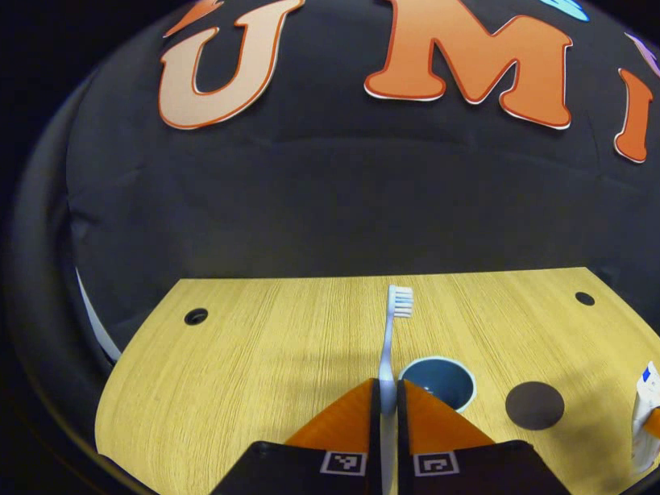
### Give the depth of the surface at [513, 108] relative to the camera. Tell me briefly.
The depth of the surface at [513, 108] is 29.8 cm.

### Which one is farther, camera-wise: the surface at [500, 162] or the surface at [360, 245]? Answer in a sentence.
For the surface at [500, 162] versus the surface at [360, 245], the deeper object is the surface at [360, 245].

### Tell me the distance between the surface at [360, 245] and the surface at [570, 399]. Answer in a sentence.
The 3D distance between the surface at [360, 245] and the surface at [570, 399] comes to 47.8 cm.

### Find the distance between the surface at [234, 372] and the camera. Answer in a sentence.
From the viewpoint of this photo, the surface at [234, 372] is 33.5 cm away.

